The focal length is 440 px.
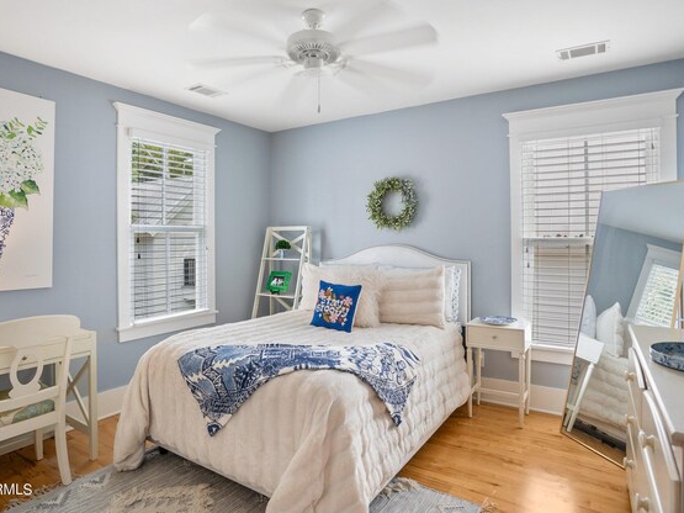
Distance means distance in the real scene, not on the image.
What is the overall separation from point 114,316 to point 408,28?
119 inches

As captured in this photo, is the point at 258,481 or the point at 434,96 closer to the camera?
the point at 258,481

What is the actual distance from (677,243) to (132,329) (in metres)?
3.73

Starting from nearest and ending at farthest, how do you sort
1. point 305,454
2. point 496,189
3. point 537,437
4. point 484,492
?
point 305,454, point 484,492, point 537,437, point 496,189

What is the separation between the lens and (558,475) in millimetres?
2539

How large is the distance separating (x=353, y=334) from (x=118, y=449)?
1.59 meters

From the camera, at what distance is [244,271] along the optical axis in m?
4.69

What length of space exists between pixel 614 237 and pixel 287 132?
3.42 meters

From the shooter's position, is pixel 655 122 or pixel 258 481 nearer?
pixel 258 481

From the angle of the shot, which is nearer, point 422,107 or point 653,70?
point 653,70

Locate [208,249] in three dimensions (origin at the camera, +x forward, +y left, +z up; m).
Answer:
(4.24, 1.31, 0.07)

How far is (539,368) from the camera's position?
3.51m

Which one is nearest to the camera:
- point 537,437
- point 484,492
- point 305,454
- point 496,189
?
point 305,454

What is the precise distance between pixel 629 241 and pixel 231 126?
3.65 m

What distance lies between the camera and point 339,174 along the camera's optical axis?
4520 mm

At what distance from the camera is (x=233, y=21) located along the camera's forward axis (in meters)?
2.46

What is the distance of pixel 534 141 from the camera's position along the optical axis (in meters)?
3.52

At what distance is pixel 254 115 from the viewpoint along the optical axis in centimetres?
430

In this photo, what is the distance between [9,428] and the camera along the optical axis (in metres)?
2.22

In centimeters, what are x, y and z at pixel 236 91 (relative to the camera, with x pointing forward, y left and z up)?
(361, 89, 137)

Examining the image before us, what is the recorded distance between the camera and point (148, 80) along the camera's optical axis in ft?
10.9

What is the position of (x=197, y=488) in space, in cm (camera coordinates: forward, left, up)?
(234, 78, -126)

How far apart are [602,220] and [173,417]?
2950 mm
